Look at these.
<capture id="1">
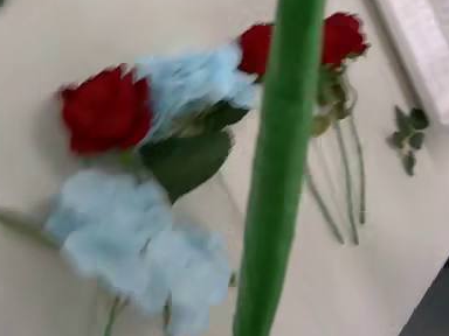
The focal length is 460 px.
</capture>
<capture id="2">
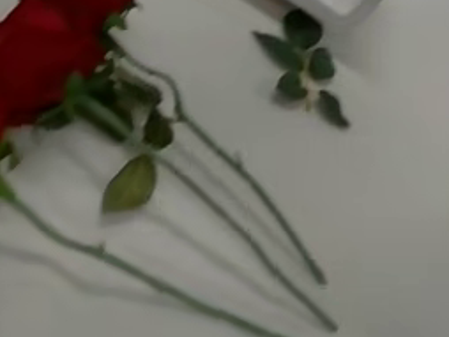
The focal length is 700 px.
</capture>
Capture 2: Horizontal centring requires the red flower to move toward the right.
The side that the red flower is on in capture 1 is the right.
